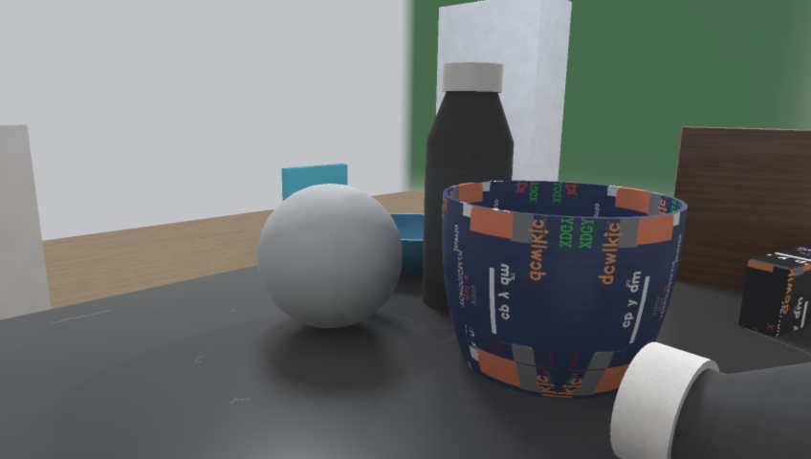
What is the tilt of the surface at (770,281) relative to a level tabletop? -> 90°.
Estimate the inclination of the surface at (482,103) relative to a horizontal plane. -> 69°.
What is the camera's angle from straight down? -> 77°.
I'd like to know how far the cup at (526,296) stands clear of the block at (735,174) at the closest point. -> 0.103 metres.
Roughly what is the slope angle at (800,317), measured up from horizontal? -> 90°.
